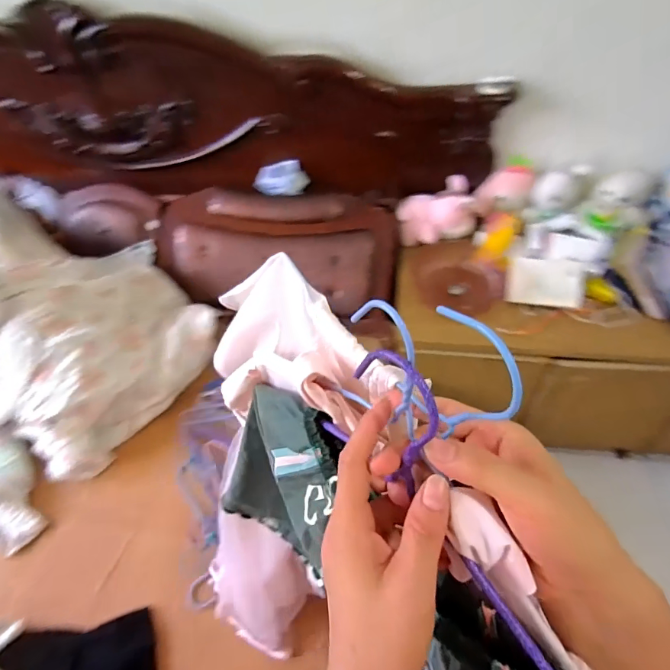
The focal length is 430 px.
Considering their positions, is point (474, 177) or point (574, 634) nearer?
point (574, 634)

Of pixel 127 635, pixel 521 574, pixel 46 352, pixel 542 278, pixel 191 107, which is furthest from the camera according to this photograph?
pixel 191 107

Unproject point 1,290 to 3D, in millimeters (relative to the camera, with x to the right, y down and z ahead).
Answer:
(-755, -101, 965)

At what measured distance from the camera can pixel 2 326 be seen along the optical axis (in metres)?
0.979

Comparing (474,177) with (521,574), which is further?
(474,177)

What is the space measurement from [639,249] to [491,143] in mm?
463

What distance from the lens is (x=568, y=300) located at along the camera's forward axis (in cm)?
107.7

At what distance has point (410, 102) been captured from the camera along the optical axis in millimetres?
1095

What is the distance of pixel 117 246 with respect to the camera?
1299 millimetres

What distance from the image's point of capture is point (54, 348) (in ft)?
3.152

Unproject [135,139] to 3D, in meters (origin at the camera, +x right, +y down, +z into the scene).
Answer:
(-0.595, -0.584, 1.274)

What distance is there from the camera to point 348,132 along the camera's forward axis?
3.827ft

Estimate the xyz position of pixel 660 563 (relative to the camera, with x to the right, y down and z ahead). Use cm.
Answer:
(107.6, 75.5, 141.7)

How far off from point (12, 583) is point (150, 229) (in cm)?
94.9

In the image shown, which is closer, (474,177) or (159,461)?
(159,461)

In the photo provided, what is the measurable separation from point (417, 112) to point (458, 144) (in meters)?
0.144

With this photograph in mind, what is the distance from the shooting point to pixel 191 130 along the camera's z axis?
1.245 metres

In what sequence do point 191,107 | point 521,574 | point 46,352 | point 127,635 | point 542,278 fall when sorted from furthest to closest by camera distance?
point 191,107
point 542,278
point 46,352
point 127,635
point 521,574

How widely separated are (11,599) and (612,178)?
1.719 m

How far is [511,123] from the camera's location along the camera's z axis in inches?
44.22

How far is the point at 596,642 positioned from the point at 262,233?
1221mm

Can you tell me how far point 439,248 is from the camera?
4.110 feet

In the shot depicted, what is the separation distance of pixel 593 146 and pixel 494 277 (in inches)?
16.28
